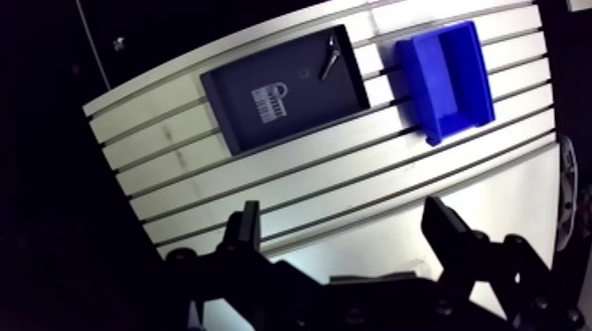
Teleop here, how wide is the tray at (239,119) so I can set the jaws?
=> 13.0 cm
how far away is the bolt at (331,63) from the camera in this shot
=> 45.0 cm
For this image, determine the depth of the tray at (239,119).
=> 48.5 cm
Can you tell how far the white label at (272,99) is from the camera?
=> 47.6 cm
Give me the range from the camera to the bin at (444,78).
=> 47.1 cm
